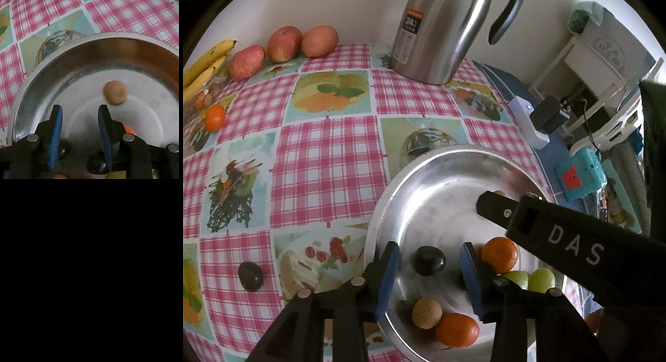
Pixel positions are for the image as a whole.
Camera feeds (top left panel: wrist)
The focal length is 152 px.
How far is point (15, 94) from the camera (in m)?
0.206
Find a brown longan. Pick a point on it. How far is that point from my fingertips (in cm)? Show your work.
Where the fingertips would meet: at (80, 112), depth: about 12.9 cm
Brown longan: at (114, 92), depth: about 16.5 cm
Ahead = object depth - fingertip depth = 16.5 - 12.9 = 3.6 cm
Right of the fingertips: about 3.9 cm
Down from the fingertips: about -1.2 cm
Straight-line distance = sqrt(ahead^2 + right^2 + down^2) = sqrt(3.6^2 + 3.9^2 + (-1.2)^2) = 5.4 cm
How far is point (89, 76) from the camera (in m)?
0.181
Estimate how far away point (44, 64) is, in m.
0.167
